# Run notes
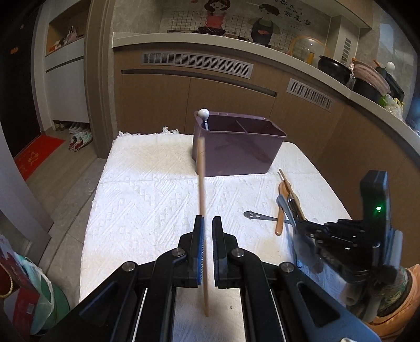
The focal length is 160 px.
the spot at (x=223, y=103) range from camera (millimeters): 774
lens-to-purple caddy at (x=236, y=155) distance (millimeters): 308
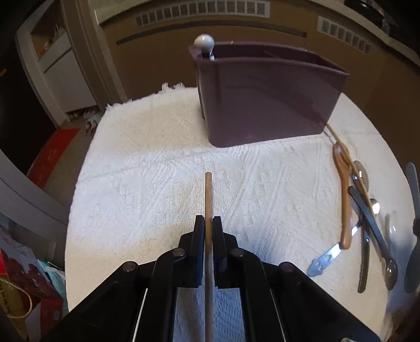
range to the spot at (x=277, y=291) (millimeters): 59
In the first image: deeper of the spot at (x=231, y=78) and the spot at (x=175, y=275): spot at (x=231, y=78)
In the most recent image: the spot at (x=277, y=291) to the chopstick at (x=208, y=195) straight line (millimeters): 107
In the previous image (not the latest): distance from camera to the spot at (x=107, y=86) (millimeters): 700
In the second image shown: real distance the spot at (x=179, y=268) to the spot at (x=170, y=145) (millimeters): 154
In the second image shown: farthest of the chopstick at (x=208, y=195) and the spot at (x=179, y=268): chopstick at (x=208, y=195)
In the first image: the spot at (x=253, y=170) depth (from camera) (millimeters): 352
